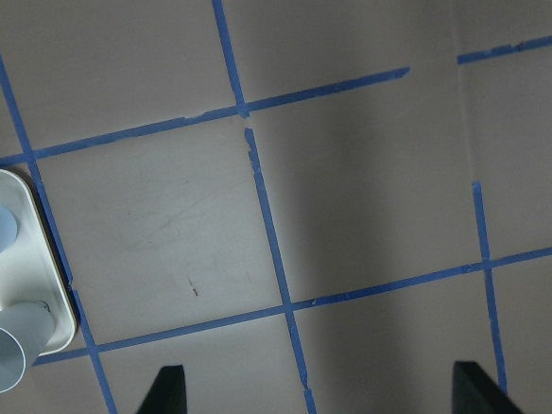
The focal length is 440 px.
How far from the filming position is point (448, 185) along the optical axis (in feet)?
1.622

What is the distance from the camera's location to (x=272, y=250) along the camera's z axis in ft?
1.661

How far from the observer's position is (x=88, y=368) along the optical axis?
0.531 m

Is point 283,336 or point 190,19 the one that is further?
point 283,336

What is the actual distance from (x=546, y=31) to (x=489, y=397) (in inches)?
18.89

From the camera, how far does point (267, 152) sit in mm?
485

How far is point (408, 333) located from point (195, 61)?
1.305 feet

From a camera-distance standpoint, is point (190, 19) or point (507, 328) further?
point (507, 328)

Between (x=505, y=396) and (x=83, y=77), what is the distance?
47.7 cm

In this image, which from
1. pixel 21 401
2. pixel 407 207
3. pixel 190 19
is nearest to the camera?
pixel 190 19

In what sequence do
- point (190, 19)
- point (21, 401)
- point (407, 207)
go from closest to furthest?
point (190, 19) → point (407, 207) → point (21, 401)

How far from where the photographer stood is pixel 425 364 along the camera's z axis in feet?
1.758

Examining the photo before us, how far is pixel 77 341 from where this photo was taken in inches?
20.63

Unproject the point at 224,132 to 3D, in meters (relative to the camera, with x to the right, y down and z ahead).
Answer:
(-0.056, -0.081, 0.480)

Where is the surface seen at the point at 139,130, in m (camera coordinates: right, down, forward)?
(-0.148, -0.082, 0.479)

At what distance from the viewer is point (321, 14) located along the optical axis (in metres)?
0.458

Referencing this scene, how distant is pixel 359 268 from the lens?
0.512 metres

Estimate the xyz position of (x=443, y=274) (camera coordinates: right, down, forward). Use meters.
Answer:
(0.199, 0.080, 0.515)

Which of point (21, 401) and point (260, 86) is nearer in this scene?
point (260, 86)

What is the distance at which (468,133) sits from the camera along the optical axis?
484 mm

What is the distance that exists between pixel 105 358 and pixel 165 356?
0.239 feet

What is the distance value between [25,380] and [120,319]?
14.4 cm

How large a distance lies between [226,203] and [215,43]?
0.170 metres
